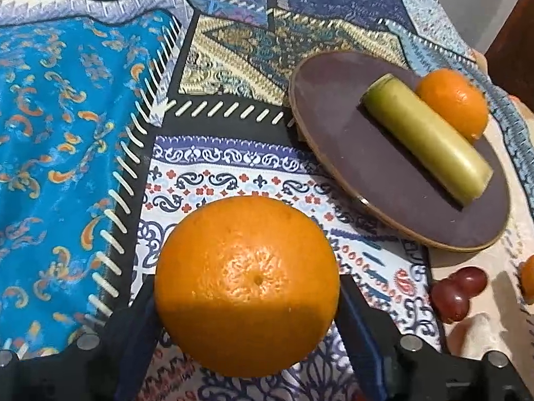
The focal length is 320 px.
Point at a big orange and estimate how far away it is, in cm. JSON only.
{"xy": [246, 286], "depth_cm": 8.6}
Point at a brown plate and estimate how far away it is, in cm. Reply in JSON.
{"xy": [368, 163], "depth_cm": 19.0}
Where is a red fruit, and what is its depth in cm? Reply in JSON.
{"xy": [471, 279], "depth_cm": 15.1}
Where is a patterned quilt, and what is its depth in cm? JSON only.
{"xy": [23, 184], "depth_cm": 13.1}
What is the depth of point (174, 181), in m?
0.162
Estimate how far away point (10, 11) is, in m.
0.199
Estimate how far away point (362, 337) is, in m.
0.081
